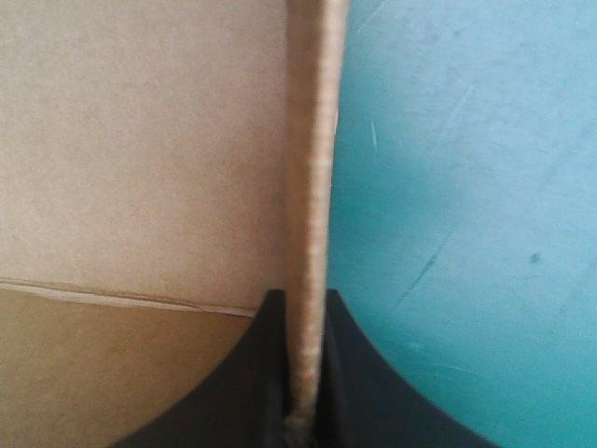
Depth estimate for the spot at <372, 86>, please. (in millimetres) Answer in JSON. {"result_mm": 164}
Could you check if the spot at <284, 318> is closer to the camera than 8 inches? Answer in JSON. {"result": true}
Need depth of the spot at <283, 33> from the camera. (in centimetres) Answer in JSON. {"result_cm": 16.0}
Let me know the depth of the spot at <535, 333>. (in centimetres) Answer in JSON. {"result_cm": 18.0}
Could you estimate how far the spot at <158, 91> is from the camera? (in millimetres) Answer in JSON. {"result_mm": 170}
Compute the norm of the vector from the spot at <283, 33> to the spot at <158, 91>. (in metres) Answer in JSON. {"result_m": 0.050}
